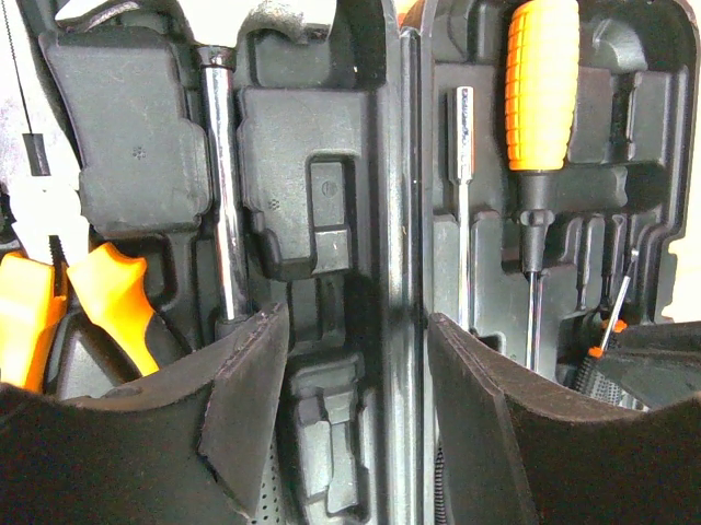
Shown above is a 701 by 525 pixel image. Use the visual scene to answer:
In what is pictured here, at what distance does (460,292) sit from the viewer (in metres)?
0.17

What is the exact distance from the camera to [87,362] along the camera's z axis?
12.3 cm

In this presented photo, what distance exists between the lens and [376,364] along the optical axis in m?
0.16

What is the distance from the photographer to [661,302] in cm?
20.9

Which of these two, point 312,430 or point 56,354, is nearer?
point 56,354

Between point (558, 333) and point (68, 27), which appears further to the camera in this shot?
point (558, 333)

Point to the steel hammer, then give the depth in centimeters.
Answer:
[225, 187], 12.8 centimeters

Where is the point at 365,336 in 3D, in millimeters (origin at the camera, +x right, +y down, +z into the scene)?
(3, 26, 160)

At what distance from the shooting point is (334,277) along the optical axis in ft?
0.54

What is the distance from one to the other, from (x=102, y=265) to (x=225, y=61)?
0.216ft

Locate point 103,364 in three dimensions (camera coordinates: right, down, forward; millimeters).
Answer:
(-75, 29, 125)

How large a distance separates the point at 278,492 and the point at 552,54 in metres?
0.19

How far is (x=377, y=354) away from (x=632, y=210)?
153mm

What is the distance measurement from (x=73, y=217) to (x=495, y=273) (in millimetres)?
146

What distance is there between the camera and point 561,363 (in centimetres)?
20.3

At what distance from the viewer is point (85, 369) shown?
12.3 cm

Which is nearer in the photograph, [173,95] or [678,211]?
[173,95]

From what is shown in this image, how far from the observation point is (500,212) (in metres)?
0.18
